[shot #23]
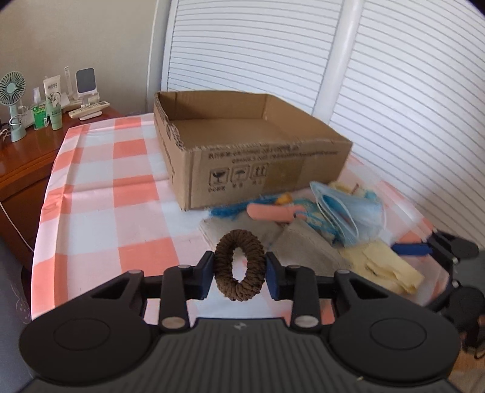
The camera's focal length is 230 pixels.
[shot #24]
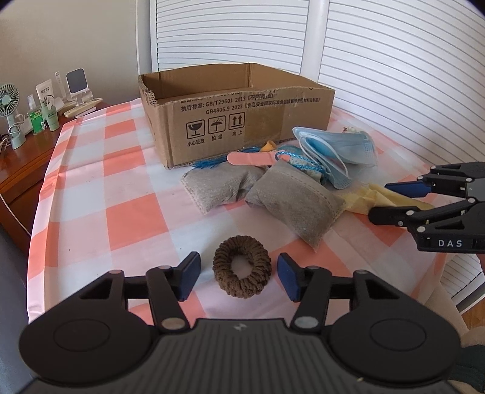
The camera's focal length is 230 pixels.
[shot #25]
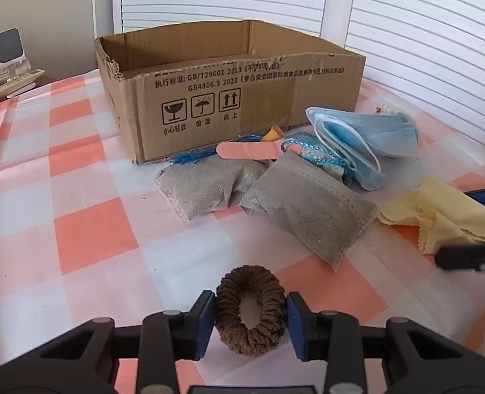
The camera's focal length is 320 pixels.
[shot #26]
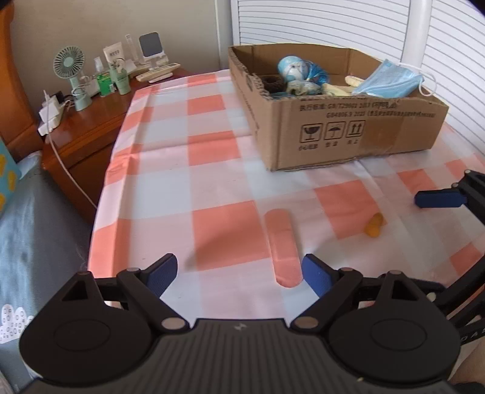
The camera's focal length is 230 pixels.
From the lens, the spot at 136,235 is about 177 millimeters away.
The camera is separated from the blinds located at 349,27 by 414 millimeters.
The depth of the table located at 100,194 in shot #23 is 236 millimeters.
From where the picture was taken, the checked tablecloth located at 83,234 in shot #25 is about 201 millimeters away.
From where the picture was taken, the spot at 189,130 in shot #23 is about 376 millimeters away.
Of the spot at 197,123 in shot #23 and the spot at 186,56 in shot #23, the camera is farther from the spot at 186,56 in shot #23.
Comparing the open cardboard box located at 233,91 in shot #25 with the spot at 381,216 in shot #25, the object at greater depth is the open cardboard box located at 233,91 in shot #25.
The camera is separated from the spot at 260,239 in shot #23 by 209 millimeters.
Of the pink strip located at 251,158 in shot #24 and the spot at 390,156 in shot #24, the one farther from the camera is the spot at 390,156 in shot #24.
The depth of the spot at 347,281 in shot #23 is 83 millimeters.
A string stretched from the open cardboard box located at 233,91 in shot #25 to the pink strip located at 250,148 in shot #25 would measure 51 millimeters.
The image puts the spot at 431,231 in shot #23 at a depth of 291 millimeters.
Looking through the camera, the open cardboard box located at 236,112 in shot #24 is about 234 millimeters away.
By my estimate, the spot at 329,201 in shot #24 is 188 millimeters from the camera.
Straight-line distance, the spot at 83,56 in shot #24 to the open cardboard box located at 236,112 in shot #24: 871 millimeters.
